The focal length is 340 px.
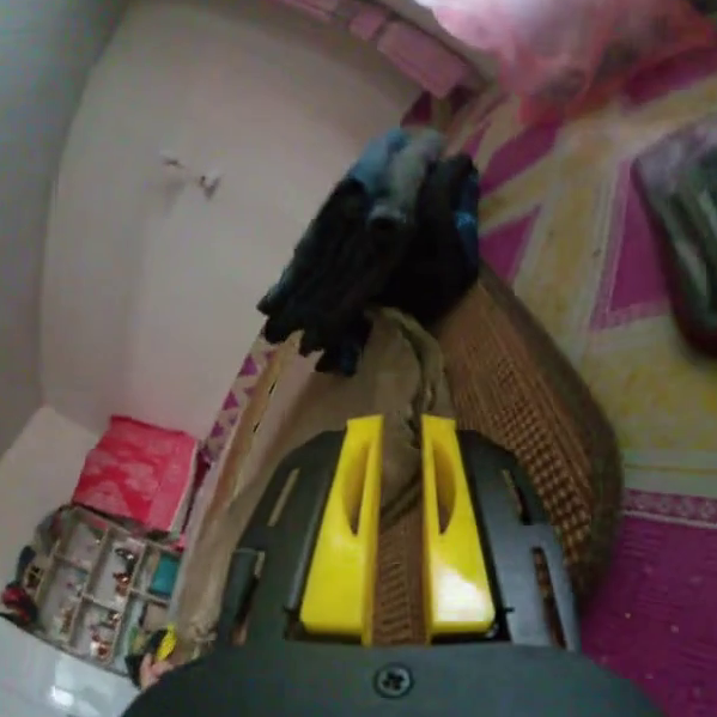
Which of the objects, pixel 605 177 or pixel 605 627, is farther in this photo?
pixel 605 177

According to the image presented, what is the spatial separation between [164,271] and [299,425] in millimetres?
1960

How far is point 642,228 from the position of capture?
19.5 centimetres

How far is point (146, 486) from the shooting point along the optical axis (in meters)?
2.444

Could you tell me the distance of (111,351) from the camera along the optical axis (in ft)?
7.997

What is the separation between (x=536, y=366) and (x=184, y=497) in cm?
299.3

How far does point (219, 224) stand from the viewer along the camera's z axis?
6.259 ft

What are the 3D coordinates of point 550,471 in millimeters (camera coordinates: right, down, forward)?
(106, 60, 161)

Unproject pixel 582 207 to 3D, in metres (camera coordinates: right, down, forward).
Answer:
(0.207, -0.155, 0.271)

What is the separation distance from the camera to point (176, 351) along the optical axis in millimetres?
2412

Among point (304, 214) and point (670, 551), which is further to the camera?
point (304, 214)

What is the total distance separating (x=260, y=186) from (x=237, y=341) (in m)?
1.033

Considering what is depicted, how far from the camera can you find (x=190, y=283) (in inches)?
83.46

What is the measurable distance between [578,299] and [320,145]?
1821mm

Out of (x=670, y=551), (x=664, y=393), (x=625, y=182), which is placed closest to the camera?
(x=670, y=551)

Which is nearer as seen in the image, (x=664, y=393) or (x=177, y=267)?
(x=664, y=393)

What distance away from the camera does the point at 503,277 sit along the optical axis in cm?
32.9

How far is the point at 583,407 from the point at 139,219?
8.145 feet

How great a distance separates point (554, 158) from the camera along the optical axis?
364 millimetres

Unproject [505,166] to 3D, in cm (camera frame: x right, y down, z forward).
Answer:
(22.6, -32.2, 48.6)

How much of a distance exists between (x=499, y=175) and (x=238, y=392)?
2.410 m

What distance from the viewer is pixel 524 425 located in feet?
0.653

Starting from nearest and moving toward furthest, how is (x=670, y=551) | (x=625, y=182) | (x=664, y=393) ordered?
(x=670, y=551) → (x=664, y=393) → (x=625, y=182)
